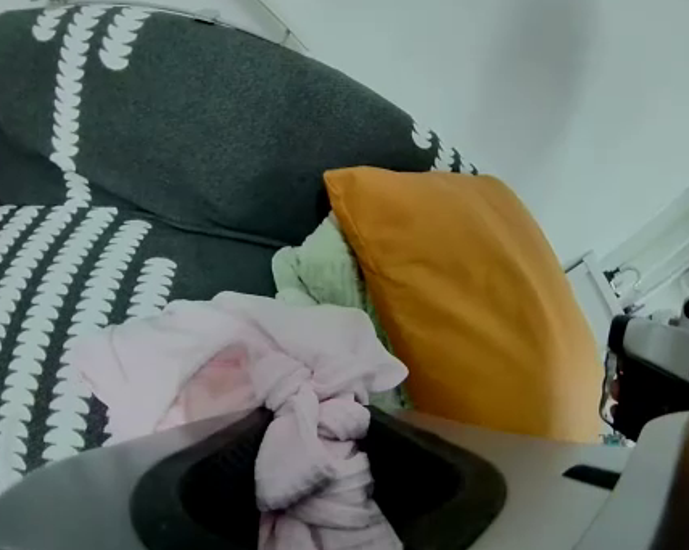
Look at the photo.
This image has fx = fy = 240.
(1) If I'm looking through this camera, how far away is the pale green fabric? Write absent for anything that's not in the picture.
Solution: 33.6 cm
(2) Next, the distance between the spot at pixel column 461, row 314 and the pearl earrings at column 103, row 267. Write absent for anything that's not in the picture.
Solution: absent
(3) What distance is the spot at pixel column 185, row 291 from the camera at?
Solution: 27.6 cm
